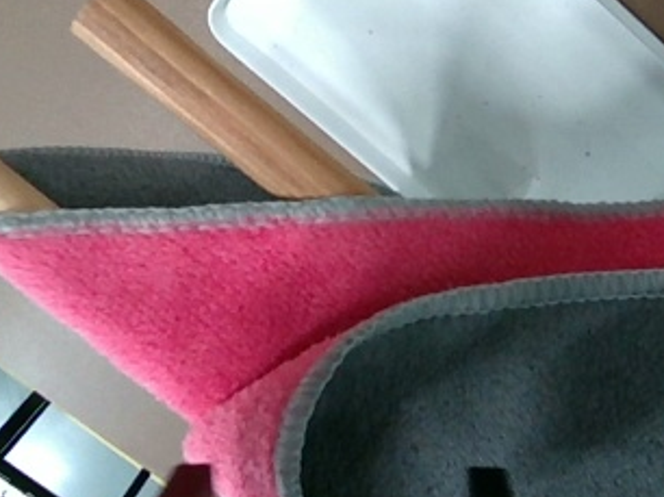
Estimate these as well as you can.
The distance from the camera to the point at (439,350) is 16.4 cm.
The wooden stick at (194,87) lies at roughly 17.0 cm from the camera.
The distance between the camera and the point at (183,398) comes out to 18.2 cm.
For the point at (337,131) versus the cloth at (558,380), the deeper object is the point at (337,131).
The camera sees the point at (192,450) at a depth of 18.4 cm.
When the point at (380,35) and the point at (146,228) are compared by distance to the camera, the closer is the point at (146,228).
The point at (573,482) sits 17.4 cm from the camera.
